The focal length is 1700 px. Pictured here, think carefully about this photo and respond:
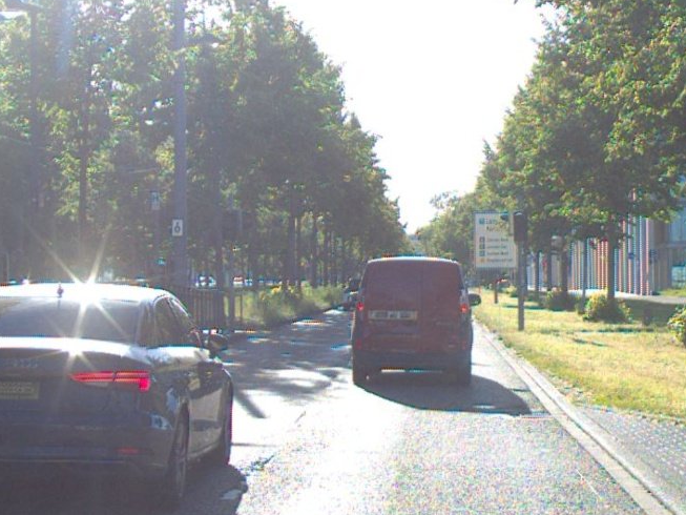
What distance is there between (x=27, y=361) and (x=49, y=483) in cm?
68

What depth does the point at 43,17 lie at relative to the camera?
90.1 ft

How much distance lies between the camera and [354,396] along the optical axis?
22954 mm

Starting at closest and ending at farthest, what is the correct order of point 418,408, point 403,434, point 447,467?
point 447,467, point 403,434, point 418,408

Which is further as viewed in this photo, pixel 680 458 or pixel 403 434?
pixel 403 434

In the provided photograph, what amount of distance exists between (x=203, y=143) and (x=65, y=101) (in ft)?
68.3

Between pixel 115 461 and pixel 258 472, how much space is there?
4088mm

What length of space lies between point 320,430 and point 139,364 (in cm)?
772

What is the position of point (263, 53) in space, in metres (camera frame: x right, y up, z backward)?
(-2.24, 5.52, -48.39)

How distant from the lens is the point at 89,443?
983 centimetres

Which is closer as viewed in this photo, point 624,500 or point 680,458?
point 624,500

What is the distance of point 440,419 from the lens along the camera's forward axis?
19308 millimetres

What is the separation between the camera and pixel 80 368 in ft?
32.7

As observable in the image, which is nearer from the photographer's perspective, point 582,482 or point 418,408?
point 582,482

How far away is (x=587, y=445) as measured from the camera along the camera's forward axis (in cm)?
1640

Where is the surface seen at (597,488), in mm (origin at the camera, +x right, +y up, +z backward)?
(1934, -1677, -12820)

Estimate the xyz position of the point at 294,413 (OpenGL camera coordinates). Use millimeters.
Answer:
(-565, -1753, -20159)

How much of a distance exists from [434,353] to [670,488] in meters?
11.5

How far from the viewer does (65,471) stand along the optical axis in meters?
9.82

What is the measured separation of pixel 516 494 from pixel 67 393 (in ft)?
12.8

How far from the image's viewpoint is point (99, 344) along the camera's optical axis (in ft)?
34.1

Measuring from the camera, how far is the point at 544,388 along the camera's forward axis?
24.9m

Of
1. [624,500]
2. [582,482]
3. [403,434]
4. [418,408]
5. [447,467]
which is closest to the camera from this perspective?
[624,500]
